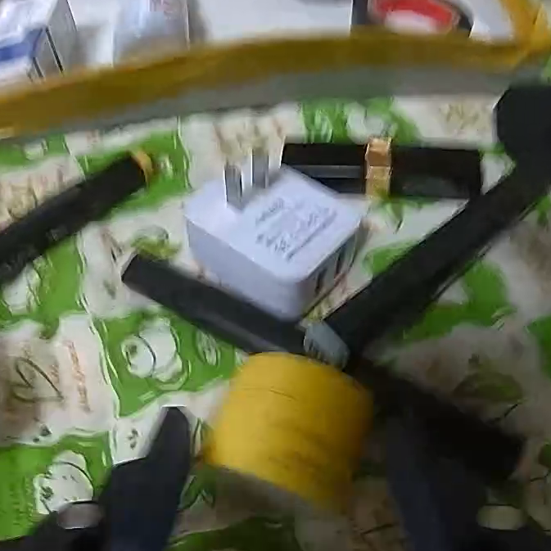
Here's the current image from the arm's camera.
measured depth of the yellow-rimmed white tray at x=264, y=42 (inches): 6.7
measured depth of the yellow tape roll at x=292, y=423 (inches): 4.5
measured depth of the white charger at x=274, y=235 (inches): 6.0
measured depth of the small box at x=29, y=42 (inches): 7.0
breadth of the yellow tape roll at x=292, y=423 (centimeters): 3.7
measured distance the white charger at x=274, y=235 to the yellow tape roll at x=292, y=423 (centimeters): 6.2
